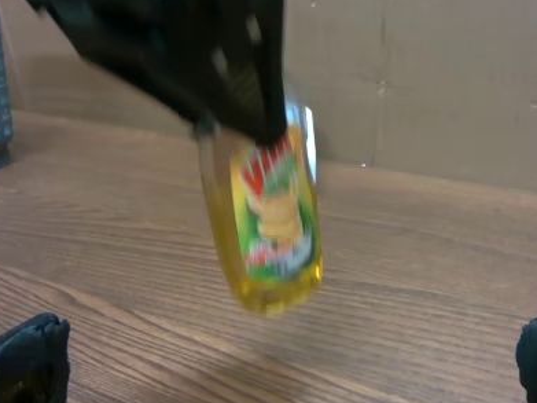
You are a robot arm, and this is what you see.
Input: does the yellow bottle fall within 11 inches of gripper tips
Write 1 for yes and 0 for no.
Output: 1
